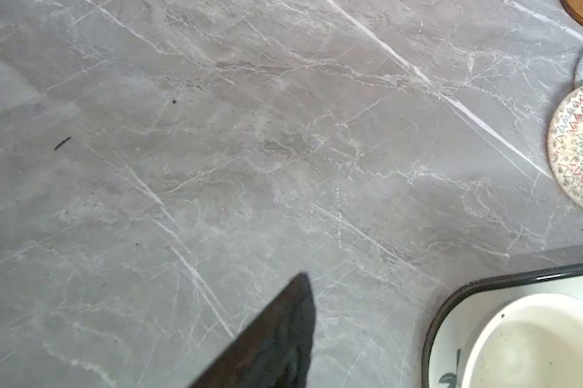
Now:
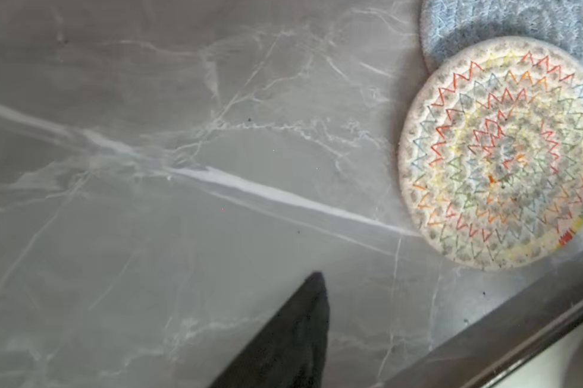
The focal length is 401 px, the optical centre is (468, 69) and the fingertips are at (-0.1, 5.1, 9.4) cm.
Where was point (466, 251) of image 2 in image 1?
[577, 190]
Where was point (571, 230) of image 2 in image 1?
out of view
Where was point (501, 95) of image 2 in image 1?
out of view
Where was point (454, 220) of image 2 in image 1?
[574, 168]
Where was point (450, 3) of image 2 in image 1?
out of view
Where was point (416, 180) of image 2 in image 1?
[558, 136]
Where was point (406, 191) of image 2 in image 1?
[551, 141]
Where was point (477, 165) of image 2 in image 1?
out of view
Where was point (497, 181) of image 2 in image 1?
out of view
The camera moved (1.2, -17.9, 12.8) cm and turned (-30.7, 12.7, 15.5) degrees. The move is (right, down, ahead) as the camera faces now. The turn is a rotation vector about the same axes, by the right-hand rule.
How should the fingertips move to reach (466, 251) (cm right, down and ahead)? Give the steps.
Same point in image 1: (577, 190)
Lens distortion: small
Corrected for the turn = (577, 190) rotated by (30.7, -12.7, -15.5) degrees = (483, -50)
Shift in y = -50 − 251 = -301 px
Pixels from centre = -50 − 69 = -119 px
Depth = (focal length × move down − pixels from centre × move ahead) ÷ shift = (401 × (-17.9) − (-119) × 12.8) ÷ (-301) = (-7177.9 − (-1523.2)) ÷ (-301) = -5654.7 ÷ (-301) = 18.8 cm
Right of the camera ≈ -0.1 cm
Down from the camera ≈ 8.0 cm
Offset = (right, down, depth) − fingertips = (-0.1, 8.0, 18.8) − (-0.1, 5.1, 9.4) = (0.0, 2.9, 9.4) cm
Between the fingers? no
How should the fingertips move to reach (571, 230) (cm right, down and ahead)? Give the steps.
Same point in image 1: out of view, so can't triangulate
Depth ≈ 20.1 cm
Right of the camera ≈ 5.2 cm
Down from the camera ≈ 7.6 cm
Offset = (right, down, depth) − fingertips = (5.2, 7.6, 20.1) − (-0.1, 5.1, 9.4) = (5.3, 2.5, 10.7) cm
Between the fingers? no
